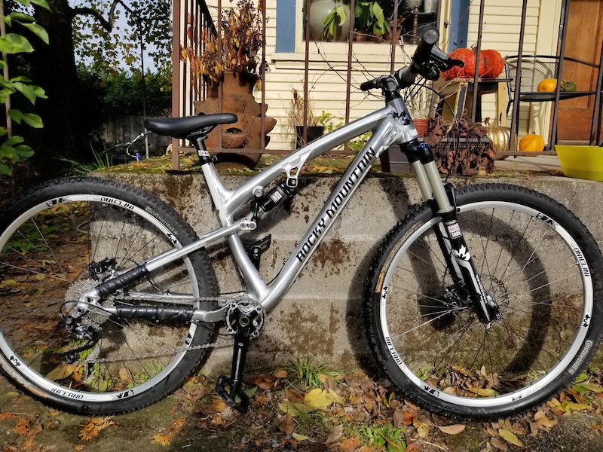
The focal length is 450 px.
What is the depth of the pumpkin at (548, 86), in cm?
325.0
